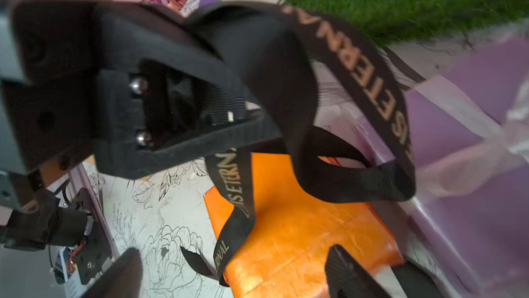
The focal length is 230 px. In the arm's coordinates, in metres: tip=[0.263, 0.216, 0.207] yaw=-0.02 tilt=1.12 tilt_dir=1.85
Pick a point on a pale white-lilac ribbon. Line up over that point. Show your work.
Pale white-lilac ribbon: pixel (498, 153)
Spot straight below the gripper: (312, 275)
Gap right in the image ≈ 0.134 m
Gap up in the image ≈ 0.063 m
Image right, in the arm's axes = (cos(yaw), sin(yaw)) = (cos(-0.02), sin(-0.02)) = (1.000, -0.020)
Image up, in the arm's axes = (-sin(yaw), cos(yaw)) = (0.020, 1.000)
Move = gap right * image right + gap up * image up = 0.134 * (1.000, -0.020) + 0.063 * (0.020, 1.000) = (0.135, 0.060) m
Goal = tip + move = (0.263, 0.216) + (0.135, 0.060) = (0.398, 0.276) m
Length of the move = sqrt(0.135^2 + 0.060^2) = 0.148 m
Lined up to begin with (within 0.02 m)? 0.148 >= 0.02, so no
